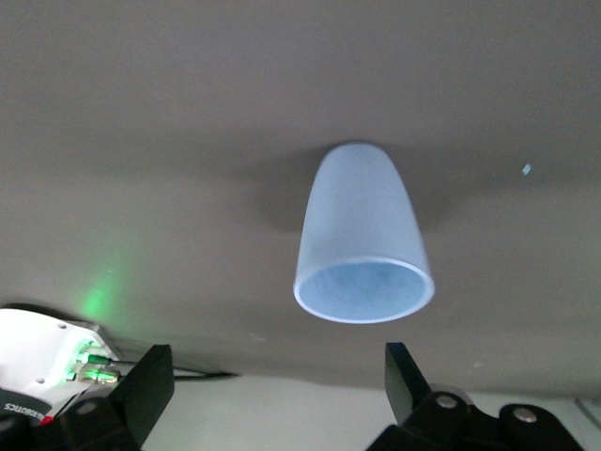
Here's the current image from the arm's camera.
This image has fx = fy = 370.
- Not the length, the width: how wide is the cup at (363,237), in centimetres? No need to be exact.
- 7 cm
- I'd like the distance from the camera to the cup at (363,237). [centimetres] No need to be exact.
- 18 cm
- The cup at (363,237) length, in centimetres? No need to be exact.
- 12 cm
